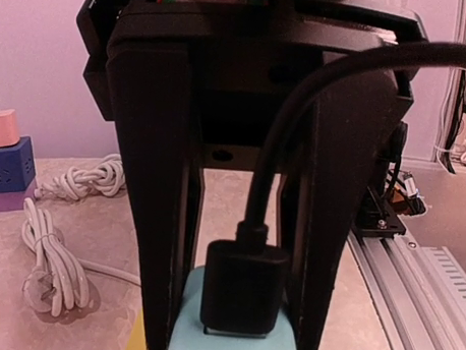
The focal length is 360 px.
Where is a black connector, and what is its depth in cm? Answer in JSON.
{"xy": [244, 280], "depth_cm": 6.4}
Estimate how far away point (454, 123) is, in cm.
62.0
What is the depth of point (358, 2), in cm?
8.2
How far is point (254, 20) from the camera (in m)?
0.076
